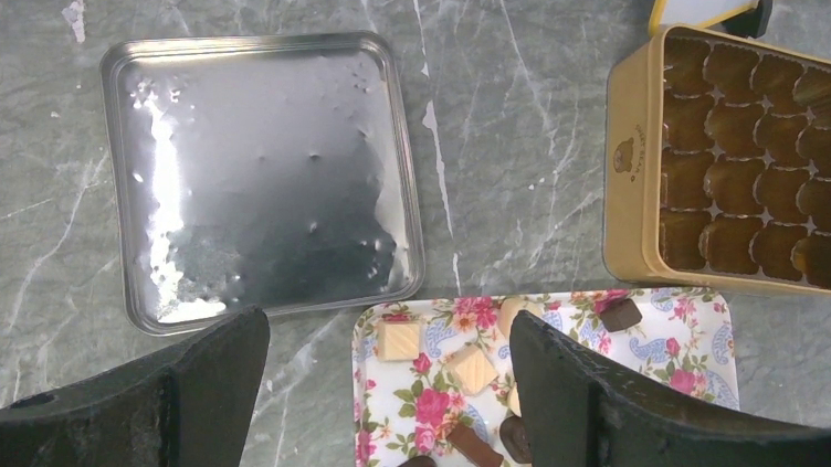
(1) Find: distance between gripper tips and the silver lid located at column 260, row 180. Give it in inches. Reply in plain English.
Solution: The gap between the jaw tips and the silver lid located at column 260, row 180 is about 7.9in.
